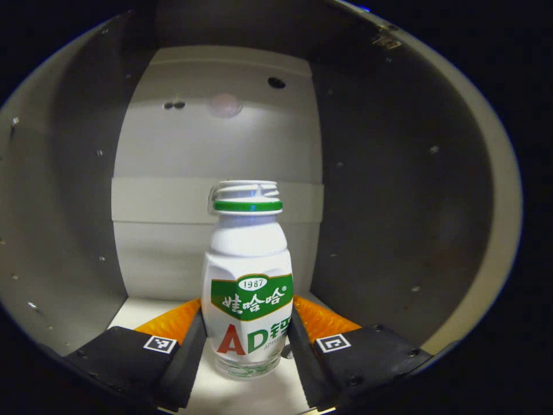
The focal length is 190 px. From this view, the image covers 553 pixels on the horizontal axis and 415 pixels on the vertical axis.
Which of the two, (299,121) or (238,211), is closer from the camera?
(238,211)

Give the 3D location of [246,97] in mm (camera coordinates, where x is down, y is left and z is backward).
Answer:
(-228, 44, -277)

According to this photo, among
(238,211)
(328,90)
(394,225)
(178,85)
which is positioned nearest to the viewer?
(238,211)

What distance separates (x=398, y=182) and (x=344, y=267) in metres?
0.165

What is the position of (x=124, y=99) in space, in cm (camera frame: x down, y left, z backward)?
(-21.0, 23.7, -17.2)

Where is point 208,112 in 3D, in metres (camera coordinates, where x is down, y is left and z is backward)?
(-0.182, 0.106, -0.253)

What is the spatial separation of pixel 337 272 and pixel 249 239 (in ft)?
0.809

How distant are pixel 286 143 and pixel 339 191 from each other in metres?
0.128

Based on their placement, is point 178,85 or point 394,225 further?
point 178,85

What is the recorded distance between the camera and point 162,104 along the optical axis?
22.0cm

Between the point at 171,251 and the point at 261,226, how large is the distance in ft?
0.715

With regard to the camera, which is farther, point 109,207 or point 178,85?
point 178,85

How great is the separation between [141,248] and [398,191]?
358 mm

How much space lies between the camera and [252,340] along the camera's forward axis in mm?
83

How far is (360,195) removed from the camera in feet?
0.792

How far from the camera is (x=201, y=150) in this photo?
25.2 centimetres

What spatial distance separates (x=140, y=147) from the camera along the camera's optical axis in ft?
0.695

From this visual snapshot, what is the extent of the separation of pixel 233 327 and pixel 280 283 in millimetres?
41

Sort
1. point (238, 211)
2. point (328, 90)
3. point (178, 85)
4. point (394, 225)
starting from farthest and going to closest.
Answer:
point (328, 90) → point (178, 85) → point (394, 225) → point (238, 211)

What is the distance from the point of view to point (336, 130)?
279 mm

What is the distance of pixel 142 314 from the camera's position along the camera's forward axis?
0.187 m

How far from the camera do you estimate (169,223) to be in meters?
0.234

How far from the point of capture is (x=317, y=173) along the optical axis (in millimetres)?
327
